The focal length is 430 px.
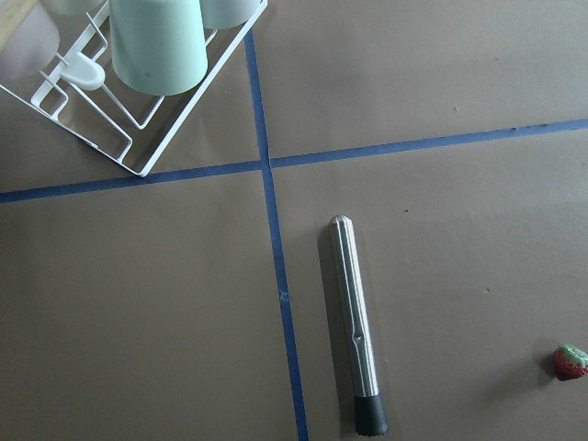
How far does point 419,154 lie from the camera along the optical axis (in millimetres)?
441

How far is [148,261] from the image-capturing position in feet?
1.375

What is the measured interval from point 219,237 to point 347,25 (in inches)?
10.19

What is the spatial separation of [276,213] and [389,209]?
115 mm

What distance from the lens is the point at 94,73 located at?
0.888 feet

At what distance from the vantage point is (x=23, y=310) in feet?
1.343

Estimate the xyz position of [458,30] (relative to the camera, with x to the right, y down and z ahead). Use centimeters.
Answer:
(17.5, -20.5, 45.4)

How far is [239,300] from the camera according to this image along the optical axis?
42.0cm

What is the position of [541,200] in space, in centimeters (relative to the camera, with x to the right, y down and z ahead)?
(25.7, -2.3, 44.3)

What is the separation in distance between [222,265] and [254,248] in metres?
0.036

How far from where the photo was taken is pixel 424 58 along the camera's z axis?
450mm

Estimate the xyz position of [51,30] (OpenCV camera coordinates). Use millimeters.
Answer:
(-197, -156, 345)

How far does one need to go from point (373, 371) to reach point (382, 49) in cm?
32.6

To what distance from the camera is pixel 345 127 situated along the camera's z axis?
44.0cm

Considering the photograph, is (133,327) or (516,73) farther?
(516,73)

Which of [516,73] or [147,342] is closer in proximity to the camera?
[147,342]

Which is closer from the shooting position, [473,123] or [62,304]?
[62,304]

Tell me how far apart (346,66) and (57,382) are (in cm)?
42.3

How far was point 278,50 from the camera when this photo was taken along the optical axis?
1.453 ft

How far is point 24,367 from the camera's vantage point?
1.329ft

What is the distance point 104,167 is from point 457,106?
0.366m
